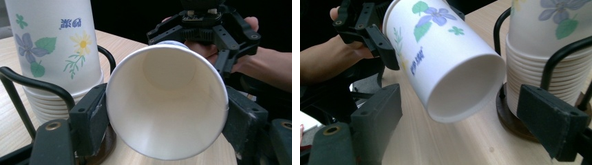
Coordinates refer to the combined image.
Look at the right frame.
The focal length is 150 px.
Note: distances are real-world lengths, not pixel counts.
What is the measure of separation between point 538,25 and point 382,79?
35.5cm

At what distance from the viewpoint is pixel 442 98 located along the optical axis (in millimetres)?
86

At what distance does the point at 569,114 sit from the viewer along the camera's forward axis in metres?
0.06

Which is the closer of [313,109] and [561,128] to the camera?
[561,128]

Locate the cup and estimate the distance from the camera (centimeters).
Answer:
(448, 58), 7.5 centimeters

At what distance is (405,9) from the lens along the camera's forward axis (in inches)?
3.90

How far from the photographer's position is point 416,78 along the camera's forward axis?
0.09 metres

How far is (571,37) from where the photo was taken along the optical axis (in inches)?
4.01

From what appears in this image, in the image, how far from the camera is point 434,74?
0.08 meters

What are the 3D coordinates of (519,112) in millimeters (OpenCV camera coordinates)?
(47, 19, 94)

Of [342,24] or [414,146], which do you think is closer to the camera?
[342,24]

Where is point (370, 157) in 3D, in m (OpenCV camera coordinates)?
(-0.034, 0.033, 0.066)

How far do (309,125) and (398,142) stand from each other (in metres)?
1.57

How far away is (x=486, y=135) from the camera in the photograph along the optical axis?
200mm

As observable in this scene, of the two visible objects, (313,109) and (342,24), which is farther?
(313,109)

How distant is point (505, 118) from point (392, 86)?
0.520ft

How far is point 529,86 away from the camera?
8.8 centimetres
